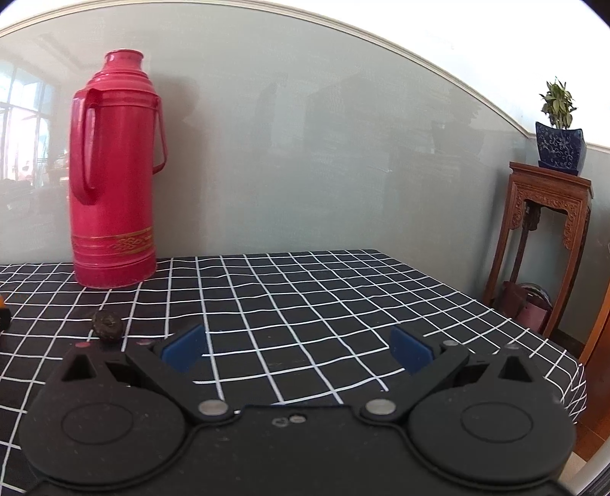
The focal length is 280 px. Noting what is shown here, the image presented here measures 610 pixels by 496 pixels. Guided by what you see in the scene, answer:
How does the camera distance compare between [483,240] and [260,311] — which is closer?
[260,311]

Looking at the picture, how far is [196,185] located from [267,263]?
0.635 ft

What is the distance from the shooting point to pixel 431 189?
712 mm

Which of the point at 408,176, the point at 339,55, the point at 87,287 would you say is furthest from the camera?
the point at 408,176

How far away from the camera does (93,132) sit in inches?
10.32

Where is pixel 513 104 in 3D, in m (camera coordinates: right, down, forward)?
(0.913, -0.653, 0.807)

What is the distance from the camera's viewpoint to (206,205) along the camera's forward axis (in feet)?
1.647

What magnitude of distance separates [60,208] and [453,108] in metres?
1.016

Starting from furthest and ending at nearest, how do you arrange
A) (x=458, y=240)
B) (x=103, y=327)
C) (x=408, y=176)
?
(x=458, y=240)
(x=408, y=176)
(x=103, y=327)

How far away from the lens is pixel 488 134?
765 mm

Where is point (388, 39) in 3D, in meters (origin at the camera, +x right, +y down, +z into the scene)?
(0.234, -0.563, 0.544)

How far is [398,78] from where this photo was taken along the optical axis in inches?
22.67

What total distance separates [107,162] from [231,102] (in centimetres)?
26.7

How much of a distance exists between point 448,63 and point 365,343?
0.866 metres

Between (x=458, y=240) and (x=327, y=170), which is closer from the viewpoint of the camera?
(x=327, y=170)

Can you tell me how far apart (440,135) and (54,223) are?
3.112 ft

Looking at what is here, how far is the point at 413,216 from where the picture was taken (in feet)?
2.329

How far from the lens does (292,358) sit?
10.24 inches

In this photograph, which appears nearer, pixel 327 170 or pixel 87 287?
pixel 87 287

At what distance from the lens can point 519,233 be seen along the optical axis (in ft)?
2.993

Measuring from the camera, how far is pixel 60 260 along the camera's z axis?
0.401m

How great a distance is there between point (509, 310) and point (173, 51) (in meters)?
1.141

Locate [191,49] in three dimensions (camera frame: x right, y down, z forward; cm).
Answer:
(-19.8, -39.0, 39.7)
